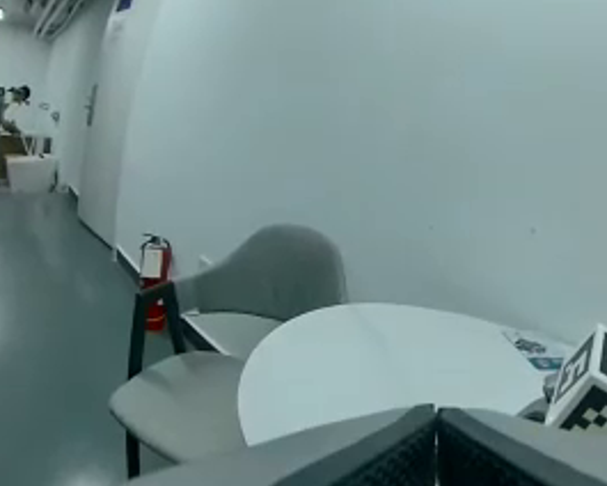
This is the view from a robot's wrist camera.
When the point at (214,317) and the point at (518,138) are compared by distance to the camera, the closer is the point at (518,138).
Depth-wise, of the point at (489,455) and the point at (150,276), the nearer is the point at (489,455).
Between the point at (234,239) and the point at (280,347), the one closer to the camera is the point at (280,347).
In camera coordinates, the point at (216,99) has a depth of 1.47m.
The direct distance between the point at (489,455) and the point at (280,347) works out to 0.45m.
